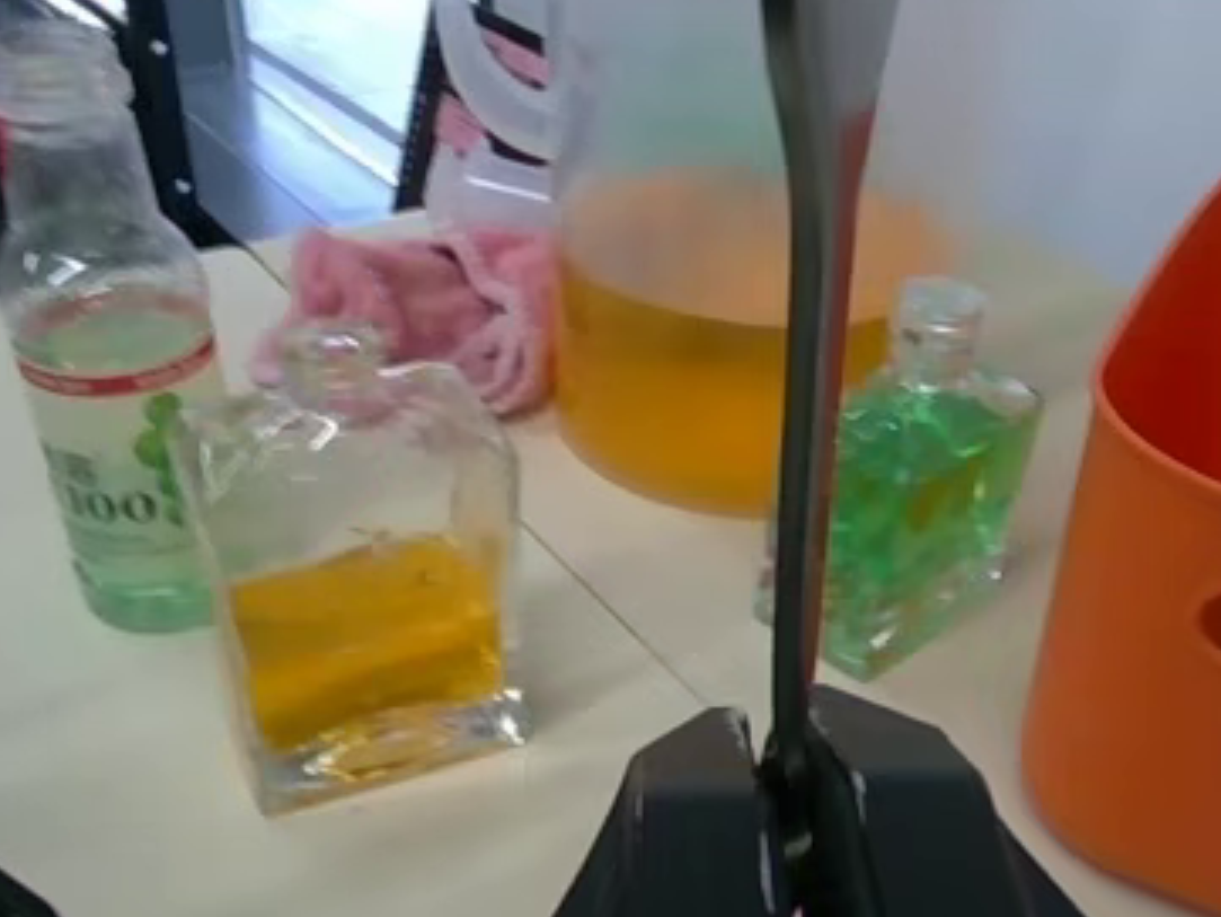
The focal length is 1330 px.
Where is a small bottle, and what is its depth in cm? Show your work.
Pixel: (96, 279)
Edges: (27, 24), (196, 623)
Apparent size = √((196 - 27)² + (623 - 24)²) = 622 px
Physical size ≈ 19.8 cm
Distance = focal length × physical size / apparent size = 1330 × 19.8 / 622 = 42.3 cm
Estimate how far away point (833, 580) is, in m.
0.48
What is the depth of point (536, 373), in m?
0.60
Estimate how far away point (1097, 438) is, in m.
0.35
